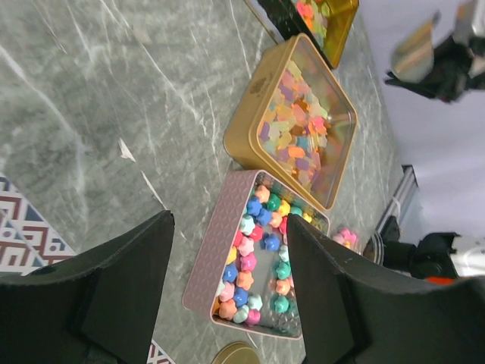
How far are you from the pink tin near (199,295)? Measure from the fingertips. (in mm) 188
